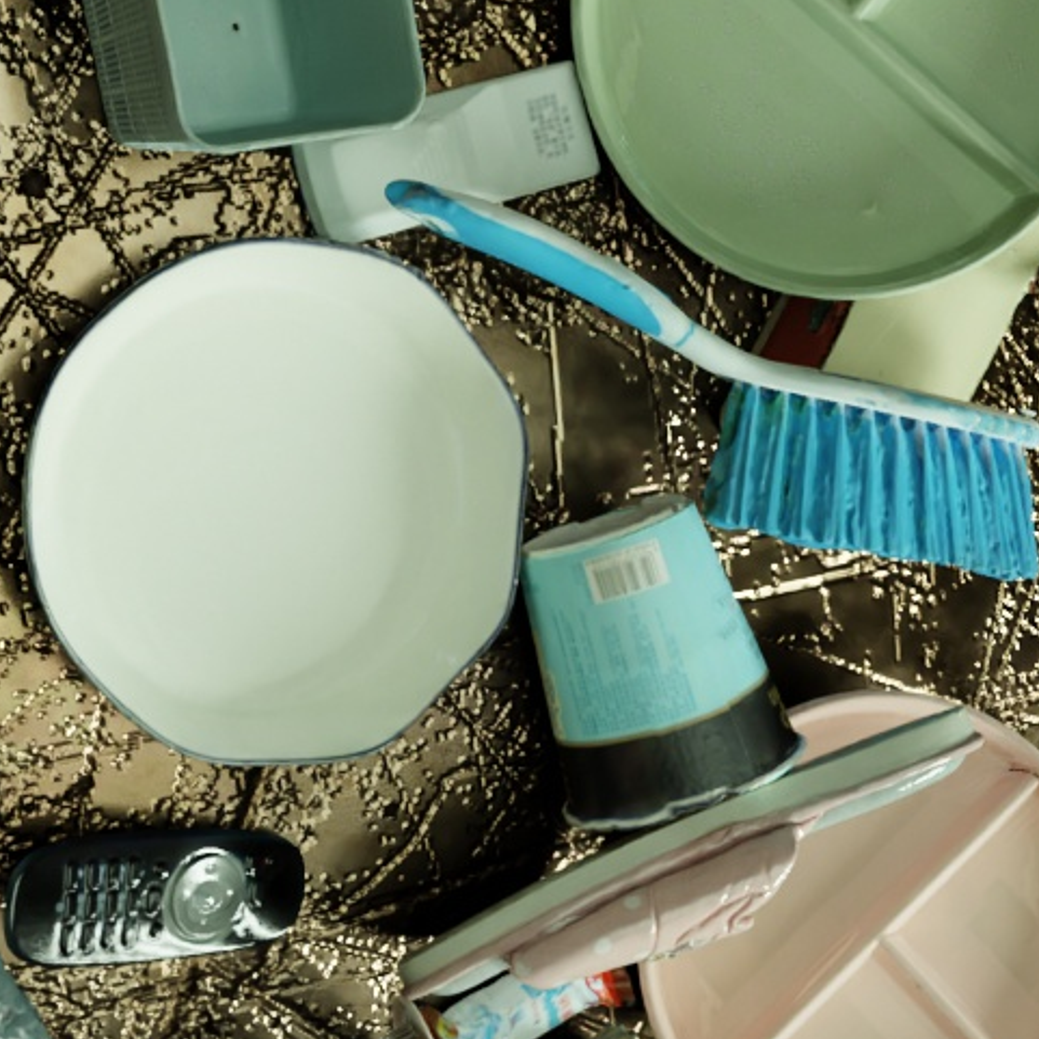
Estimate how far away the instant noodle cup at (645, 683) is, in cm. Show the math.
Edges: (599, 515), (698, 809)
True size ~ 13.3 cm
Size in the image = sqrt((698 - 599)**2 + (809 - 515)**2) = 310 px
Focal length ~ 1980 px
Distance = focal length * true size / size in the image = 1980 * 13.3 / 310 = 84.9 cm
